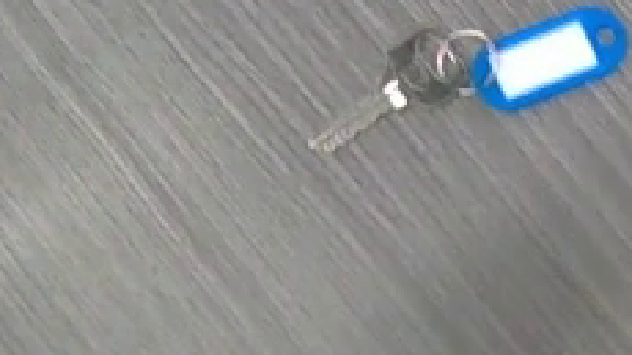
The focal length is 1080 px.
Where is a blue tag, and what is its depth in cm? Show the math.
Position in the image: (572, 50)
Edges: (477, 87), (625, 29)
Size in pixels = √((625 - 477)² + (87 - 29)²) = 159 px
True size ≈ 4.8 cm
Depth = focal length × true size / size in pixels = 1080 × 4.8 / 159 = 32.6 cm
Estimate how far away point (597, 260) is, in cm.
32.1
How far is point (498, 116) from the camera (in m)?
0.324
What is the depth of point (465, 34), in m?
0.324
